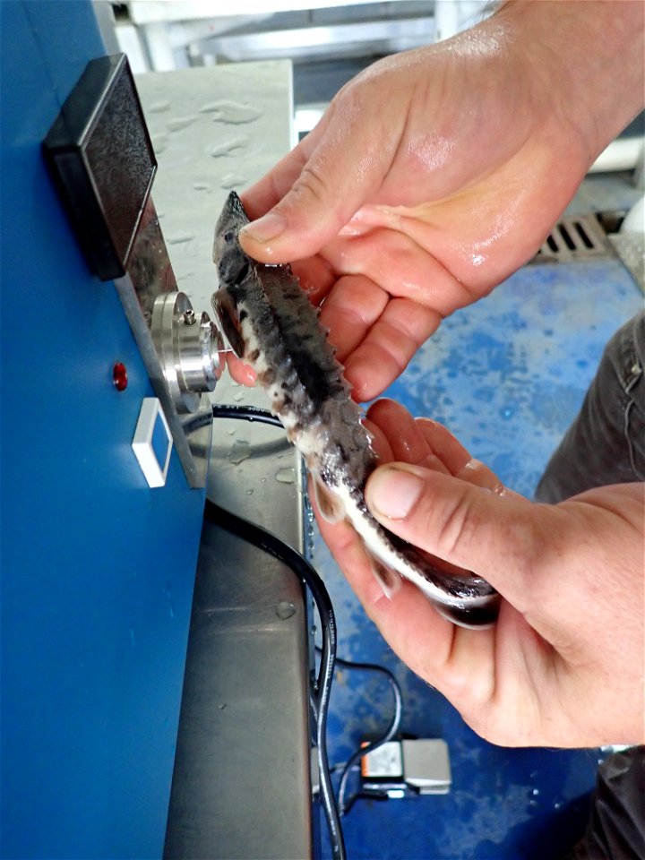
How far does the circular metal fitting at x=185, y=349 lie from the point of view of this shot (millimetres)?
About 329 mm.

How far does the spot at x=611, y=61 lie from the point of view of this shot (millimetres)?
About 477 mm.

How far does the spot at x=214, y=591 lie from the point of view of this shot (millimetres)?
About 394 mm.

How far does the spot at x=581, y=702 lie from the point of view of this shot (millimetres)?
About 333 mm.

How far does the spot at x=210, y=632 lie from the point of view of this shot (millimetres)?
About 382 mm.

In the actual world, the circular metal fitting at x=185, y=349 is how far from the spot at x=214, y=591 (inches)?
About 5.0 in.

